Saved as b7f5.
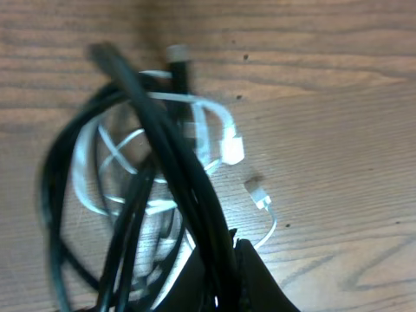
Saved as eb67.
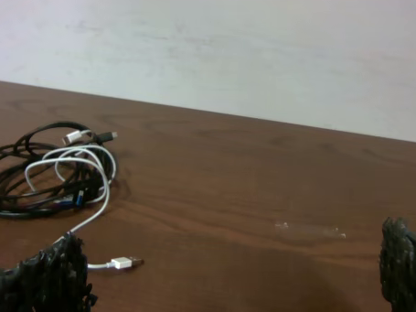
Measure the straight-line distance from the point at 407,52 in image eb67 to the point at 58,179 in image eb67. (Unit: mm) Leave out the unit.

590

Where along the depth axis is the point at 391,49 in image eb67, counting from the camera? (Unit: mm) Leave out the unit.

493

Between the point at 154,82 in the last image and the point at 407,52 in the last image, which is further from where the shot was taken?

point at 154,82 in the last image

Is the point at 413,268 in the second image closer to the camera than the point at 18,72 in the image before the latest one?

yes

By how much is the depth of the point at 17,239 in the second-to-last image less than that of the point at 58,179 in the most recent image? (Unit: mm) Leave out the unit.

155

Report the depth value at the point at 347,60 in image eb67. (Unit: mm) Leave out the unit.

518

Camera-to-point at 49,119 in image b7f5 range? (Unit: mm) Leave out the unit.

239

